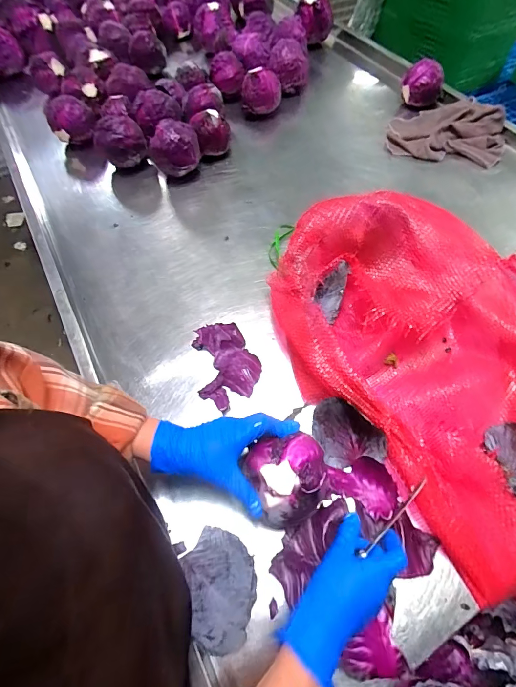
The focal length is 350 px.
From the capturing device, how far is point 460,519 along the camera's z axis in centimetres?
42.9

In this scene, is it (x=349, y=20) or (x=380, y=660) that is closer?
(x=380, y=660)

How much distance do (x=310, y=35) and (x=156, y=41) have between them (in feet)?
1.58

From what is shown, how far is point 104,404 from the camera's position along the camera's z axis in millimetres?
396

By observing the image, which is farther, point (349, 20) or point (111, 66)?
point (349, 20)

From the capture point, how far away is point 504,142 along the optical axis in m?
0.82

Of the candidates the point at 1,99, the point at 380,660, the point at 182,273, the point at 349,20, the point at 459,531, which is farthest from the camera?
the point at 349,20

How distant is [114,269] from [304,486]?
0.54 metres

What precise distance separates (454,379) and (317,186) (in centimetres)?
54.1

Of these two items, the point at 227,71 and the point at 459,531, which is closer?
the point at 459,531

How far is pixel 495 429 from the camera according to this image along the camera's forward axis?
50.2 centimetres

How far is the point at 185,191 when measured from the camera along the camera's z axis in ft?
2.66

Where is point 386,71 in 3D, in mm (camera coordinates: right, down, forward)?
(387, -818, 1021)

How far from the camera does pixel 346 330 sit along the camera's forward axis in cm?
61.2

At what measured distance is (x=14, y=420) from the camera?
242mm

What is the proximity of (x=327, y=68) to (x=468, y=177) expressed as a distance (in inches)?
22.24

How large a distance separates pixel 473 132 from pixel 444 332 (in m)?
0.58

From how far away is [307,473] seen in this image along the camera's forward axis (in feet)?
1.32

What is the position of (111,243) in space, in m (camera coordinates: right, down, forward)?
(-0.297, -0.205, 0.727)

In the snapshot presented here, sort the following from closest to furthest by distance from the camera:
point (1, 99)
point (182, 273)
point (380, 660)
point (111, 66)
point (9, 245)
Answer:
point (380, 660)
point (182, 273)
point (111, 66)
point (1, 99)
point (9, 245)

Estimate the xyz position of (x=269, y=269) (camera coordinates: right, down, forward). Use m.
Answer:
(0.024, -0.147, 0.691)

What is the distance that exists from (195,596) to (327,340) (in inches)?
14.58

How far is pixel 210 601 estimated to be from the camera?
0.43 meters
